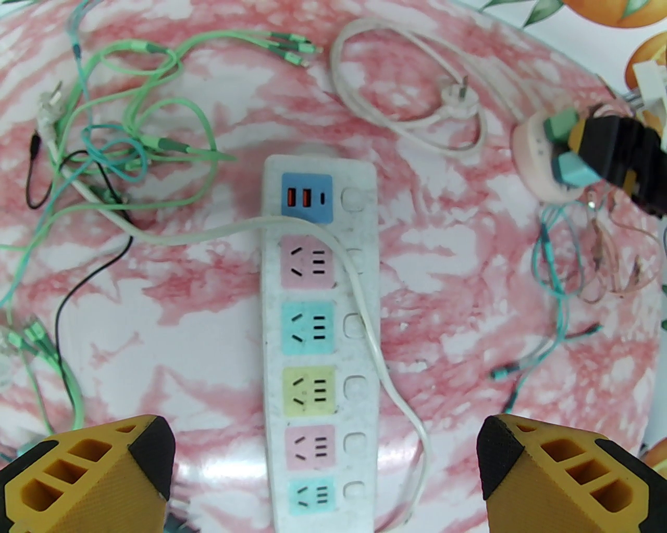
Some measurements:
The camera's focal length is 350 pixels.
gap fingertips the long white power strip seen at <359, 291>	0.136 metres
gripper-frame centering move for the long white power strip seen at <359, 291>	right: 0.034 metres and down: 0.031 metres
